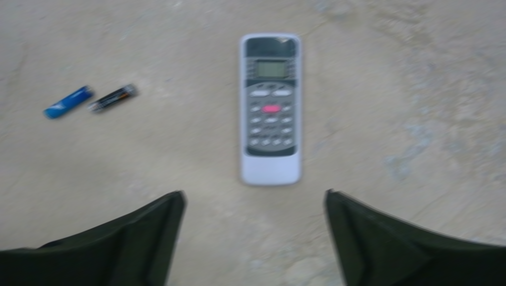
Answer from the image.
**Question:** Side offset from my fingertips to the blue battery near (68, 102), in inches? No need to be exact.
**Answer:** left by 7 inches

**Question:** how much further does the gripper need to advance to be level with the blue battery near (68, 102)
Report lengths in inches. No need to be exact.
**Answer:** 4 inches

